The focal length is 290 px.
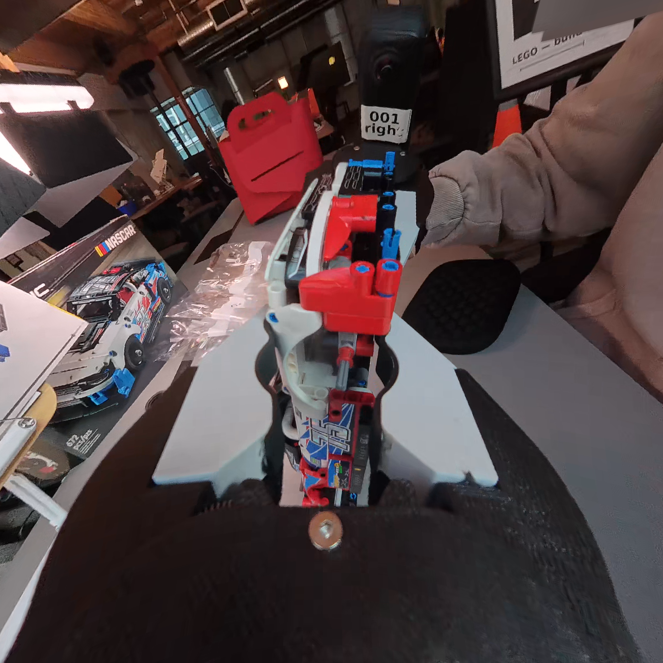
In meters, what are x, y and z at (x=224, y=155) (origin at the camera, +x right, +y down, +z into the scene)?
(-0.343, -0.562, 0.913)

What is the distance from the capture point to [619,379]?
26.7cm

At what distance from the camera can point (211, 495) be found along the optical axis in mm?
61

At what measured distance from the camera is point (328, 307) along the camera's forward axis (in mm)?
104

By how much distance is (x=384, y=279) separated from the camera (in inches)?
3.72

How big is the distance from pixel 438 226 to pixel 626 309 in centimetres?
19.5

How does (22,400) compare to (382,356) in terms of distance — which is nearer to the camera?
(382,356)

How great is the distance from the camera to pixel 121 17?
474.4cm

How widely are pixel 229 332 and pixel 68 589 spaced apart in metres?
0.54

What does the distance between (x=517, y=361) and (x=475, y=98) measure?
1.07 meters

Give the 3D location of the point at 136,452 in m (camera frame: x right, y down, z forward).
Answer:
(-0.045, 0.028, 0.066)

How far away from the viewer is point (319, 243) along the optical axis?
10.3cm

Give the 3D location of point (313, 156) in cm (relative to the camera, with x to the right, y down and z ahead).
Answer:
(-5.7, -55.0, 90.3)

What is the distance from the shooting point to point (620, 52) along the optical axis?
0.28 m

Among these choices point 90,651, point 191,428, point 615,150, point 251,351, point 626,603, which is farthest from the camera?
point 615,150

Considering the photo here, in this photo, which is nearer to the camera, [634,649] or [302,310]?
[634,649]

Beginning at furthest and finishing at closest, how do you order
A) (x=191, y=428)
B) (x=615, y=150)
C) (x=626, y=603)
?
(x=615, y=150), (x=626, y=603), (x=191, y=428)

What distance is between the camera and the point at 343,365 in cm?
11.8

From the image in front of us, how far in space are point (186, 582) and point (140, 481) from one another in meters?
0.03

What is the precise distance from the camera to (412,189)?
22.3cm

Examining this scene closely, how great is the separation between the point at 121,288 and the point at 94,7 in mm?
6668

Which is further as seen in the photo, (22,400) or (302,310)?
(22,400)

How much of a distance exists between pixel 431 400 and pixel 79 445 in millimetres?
609
